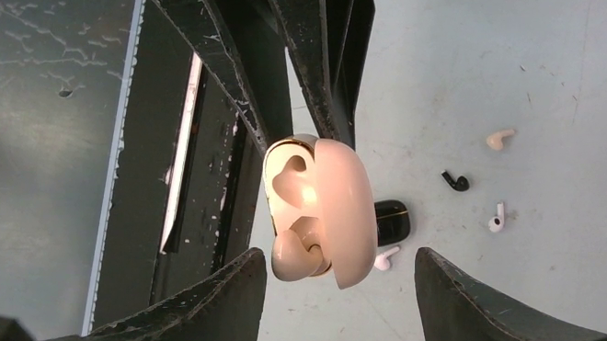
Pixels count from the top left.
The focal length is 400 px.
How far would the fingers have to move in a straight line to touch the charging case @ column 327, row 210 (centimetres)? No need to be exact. 3 cm.
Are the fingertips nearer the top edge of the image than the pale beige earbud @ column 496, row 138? No.
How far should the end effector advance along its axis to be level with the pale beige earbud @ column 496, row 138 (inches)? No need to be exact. 9 in.
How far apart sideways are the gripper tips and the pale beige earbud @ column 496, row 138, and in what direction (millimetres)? Right: 160 mm.
